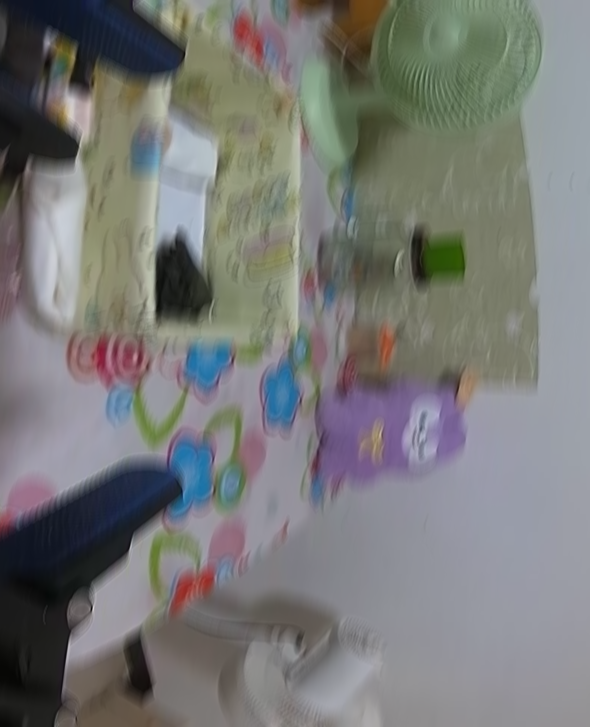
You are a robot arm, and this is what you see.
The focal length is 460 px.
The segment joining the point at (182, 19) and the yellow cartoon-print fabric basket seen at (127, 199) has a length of 114 mm.
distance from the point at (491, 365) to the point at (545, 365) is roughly 82 mm
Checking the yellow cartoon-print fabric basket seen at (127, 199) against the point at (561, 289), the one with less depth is the yellow cartoon-print fabric basket seen at (127, 199).
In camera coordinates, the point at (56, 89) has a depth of 203 mm.
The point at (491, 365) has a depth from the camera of 644 mm.
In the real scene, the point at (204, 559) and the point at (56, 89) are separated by 397 mm, point to point.
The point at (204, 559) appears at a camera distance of 407 mm.
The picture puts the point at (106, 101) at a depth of 222 mm.
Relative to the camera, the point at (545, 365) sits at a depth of 606 mm.
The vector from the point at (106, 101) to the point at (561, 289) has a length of 616 mm.
